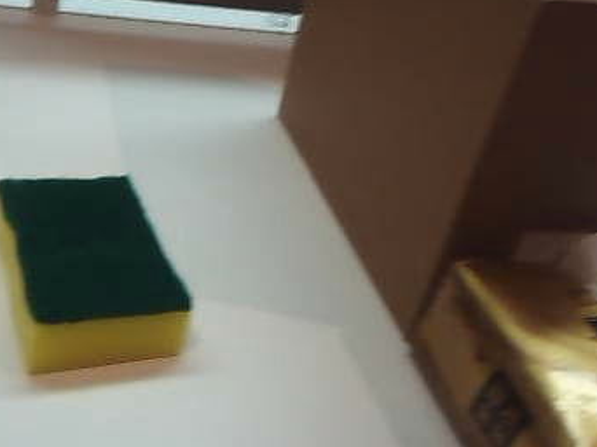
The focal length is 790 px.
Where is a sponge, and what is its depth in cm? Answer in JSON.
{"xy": [100, 297], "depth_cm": 33.2}
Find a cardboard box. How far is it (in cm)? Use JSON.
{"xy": [500, 70], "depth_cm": 32.0}
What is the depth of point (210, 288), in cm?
39.5
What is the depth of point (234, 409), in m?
0.33
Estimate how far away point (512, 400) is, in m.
0.31
